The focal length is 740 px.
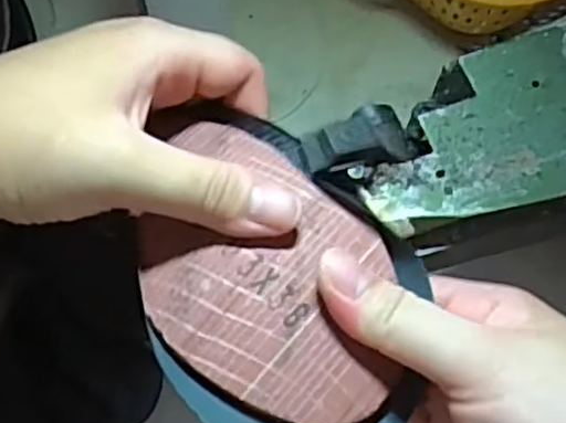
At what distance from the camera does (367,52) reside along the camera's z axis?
1.642 ft

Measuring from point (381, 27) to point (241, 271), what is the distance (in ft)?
1.036

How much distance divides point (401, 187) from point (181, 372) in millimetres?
99

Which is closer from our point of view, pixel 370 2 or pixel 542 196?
pixel 542 196

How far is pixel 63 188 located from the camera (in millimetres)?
219

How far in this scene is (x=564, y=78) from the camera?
0.921ft

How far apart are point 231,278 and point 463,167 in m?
0.094

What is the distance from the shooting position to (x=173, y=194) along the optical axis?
0.226 m

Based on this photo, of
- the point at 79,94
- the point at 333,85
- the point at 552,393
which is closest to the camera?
the point at 552,393

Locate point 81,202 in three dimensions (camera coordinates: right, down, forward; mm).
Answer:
(-61, -3, 224)

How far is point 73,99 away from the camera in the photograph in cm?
22.2

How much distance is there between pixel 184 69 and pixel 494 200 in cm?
11.8

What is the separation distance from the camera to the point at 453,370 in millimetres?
214

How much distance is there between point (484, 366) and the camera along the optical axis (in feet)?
0.686

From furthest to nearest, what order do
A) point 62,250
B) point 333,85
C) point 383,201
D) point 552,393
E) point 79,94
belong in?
point 333,85 > point 62,250 > point 383,201 > point 79,94 > point 552,393

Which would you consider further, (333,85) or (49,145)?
(333,85)

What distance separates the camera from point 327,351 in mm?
235

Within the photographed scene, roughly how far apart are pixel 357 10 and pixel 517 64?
251 mm

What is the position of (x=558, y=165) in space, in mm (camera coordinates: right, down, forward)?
(99, -17, 267)

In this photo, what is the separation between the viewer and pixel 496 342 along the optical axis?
0.212 m

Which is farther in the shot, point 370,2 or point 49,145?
point 370,2

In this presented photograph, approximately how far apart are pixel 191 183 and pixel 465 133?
0.349 feet

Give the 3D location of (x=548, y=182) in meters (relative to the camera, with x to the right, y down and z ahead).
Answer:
(0.095, -0.010, 0.265)
